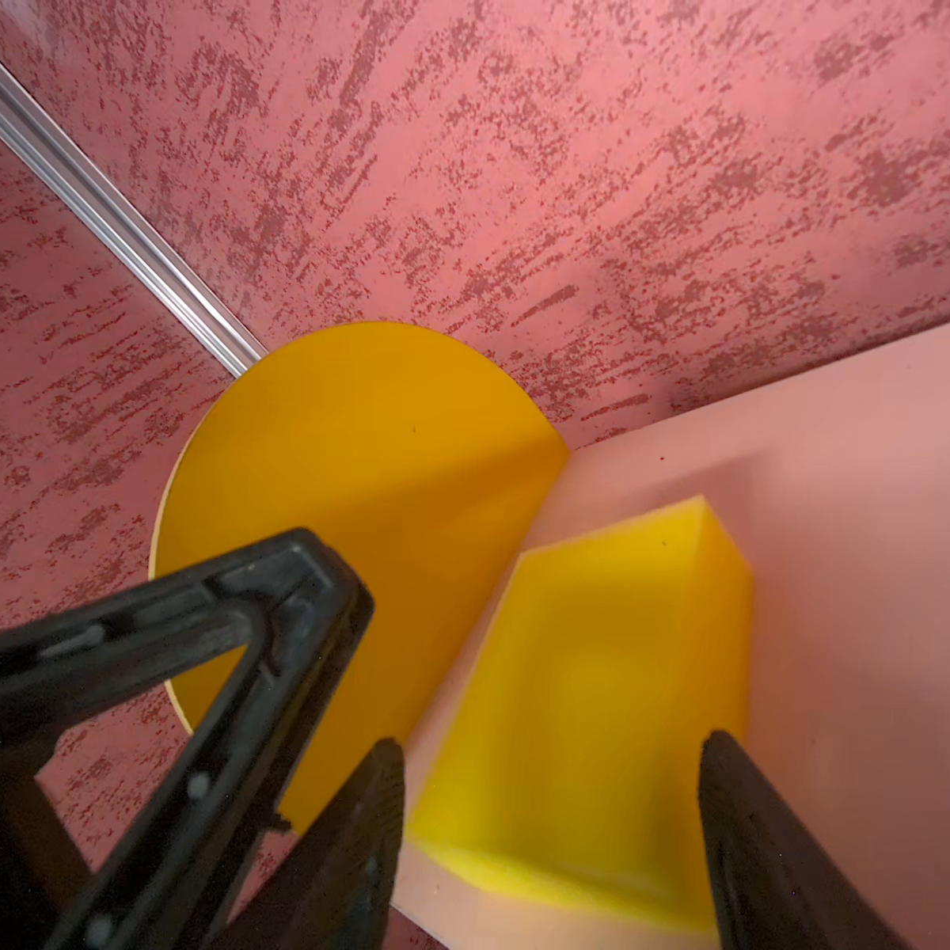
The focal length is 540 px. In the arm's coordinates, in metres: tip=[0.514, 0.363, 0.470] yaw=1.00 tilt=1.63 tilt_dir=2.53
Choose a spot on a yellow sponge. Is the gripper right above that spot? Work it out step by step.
Yellow sponge: pixel (556, 809)
Where the gripper would land: (593, 819)
Offset right in the picture: about -0.007 m
Offset up in the picture: about 0.006 m
Picture right, in the arm's axes = (cos(yaw), sin(yaw)) = (cos(1.00), sin(1.00)) = (0.540, 0.841)
Picture up, in the arm's axes = (-sin(yaw), cos(yaw)) = (-0.841, 0.540)
Move = offset right * picture right + offset up * picture up = -0.007 * (0.540, 0.841) + 0.006 * (-0.841, 0.540) = (-0.009, -0.003) m
New position = tip + move = (0.514, 0.363) + (-0.009, -0.003) = (0.505, 0.360) m
Length of the move = sqrt((-0.009)^2 + (-0.003)^2) = 0.009 m
Lined up (within 0.02 m)? 0.009 < 0.02, so yes
